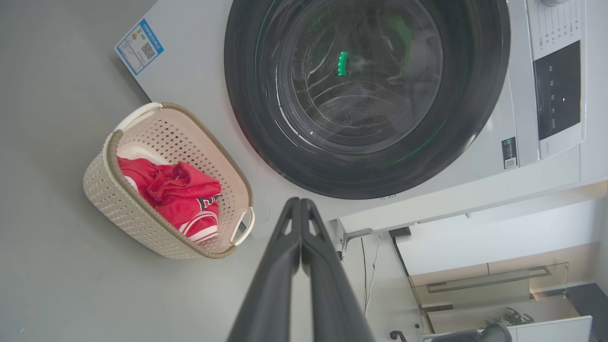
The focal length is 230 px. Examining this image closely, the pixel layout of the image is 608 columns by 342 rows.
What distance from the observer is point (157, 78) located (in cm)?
48.2

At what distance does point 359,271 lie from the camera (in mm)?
1667

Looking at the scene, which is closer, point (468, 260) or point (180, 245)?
point (180, 245)

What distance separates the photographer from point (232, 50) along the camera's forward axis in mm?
400

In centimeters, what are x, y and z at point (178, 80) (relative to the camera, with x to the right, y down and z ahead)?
(-26.7, -21.8, 47.6)

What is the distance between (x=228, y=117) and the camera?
0.50 metres

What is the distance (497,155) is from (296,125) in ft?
1.31

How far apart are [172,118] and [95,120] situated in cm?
14.3

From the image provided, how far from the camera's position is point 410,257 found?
3.65 meters

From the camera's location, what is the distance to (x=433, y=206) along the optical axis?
3.809 ft

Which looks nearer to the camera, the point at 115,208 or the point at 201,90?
the point at 115,208

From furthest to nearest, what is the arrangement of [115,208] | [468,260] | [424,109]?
1. [468,260]
2. [424,109]
3. [115,208]

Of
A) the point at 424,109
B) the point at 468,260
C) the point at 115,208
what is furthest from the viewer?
the point at 468,260

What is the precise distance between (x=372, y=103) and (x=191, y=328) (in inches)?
23.21

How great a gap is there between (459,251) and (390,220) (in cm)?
293.1

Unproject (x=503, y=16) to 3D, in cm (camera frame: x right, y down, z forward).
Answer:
(27.1, -23.3, 30.0)

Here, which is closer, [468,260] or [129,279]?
[129,279]

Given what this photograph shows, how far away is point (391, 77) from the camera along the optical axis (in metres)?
0.43

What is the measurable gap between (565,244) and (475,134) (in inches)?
167.20

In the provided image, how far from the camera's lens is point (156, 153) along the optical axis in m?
0.49

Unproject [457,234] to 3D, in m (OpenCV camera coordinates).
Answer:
(2.172, 0.721, 3.304)

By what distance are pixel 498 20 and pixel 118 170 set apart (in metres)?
0.56

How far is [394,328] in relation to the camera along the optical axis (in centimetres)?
201.8
